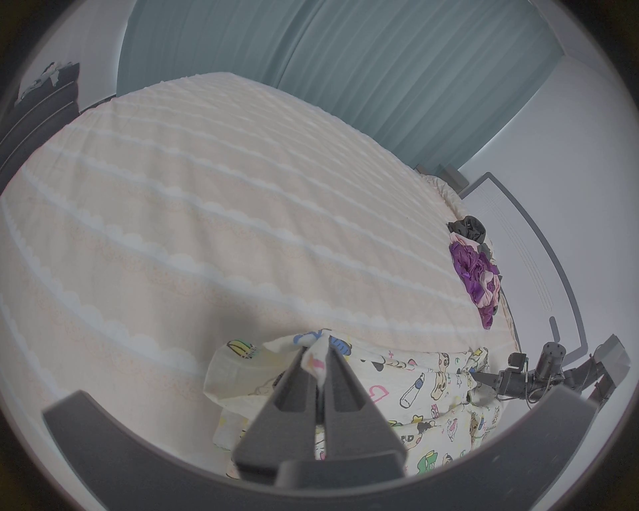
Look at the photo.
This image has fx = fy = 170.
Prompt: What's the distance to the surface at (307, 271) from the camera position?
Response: about 7.5 inches

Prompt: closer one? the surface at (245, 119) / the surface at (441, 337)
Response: the surface at (441, 337)

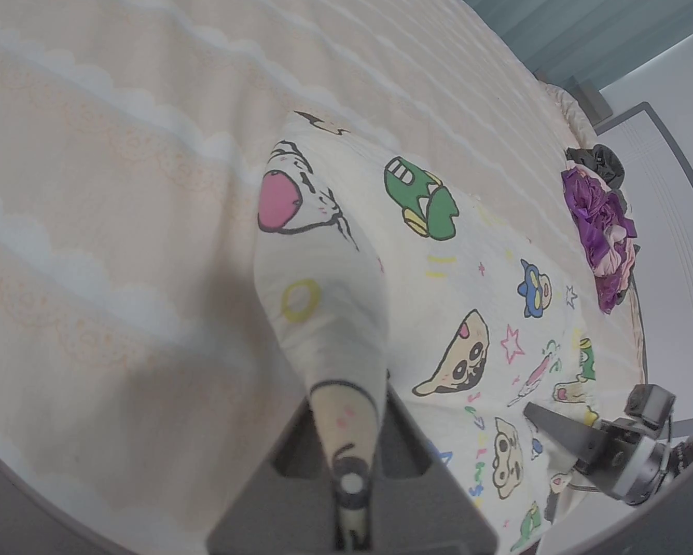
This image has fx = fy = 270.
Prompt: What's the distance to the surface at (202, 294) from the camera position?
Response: about 3.7 inches

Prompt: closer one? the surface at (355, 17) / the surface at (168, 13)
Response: the surface at (168, 13)

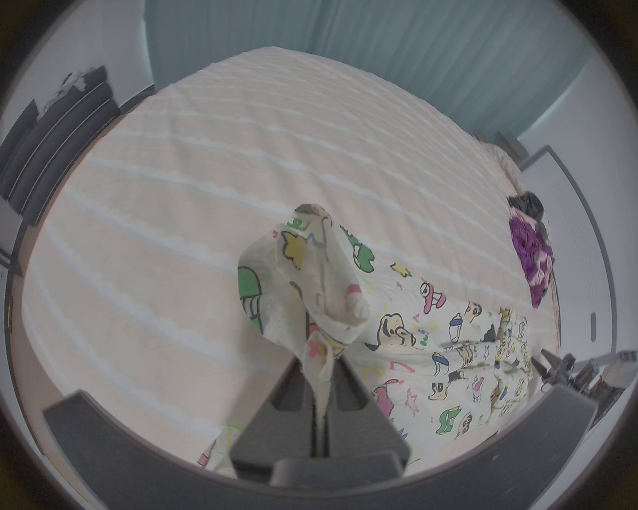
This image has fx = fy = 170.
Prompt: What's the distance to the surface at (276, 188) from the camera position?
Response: about 7.7 inches

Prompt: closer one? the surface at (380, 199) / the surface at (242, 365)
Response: the surface at (242, 365)

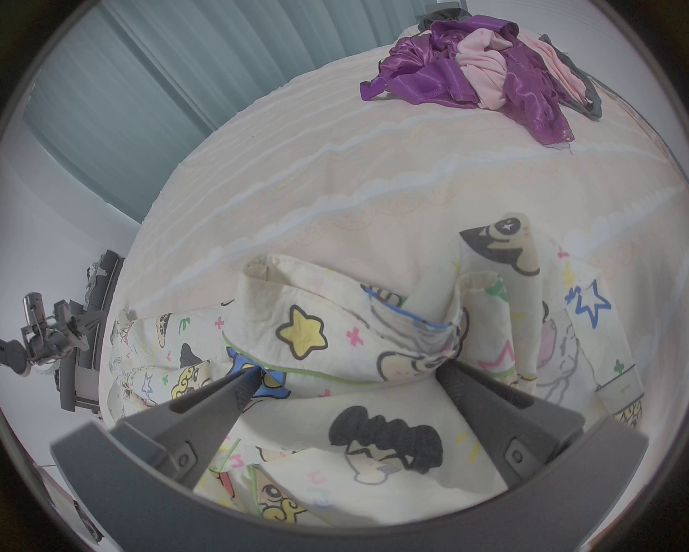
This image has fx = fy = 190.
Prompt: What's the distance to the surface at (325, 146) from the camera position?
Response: about 6.4 inches

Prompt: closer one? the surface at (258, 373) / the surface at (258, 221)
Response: the surface at (258, 373)

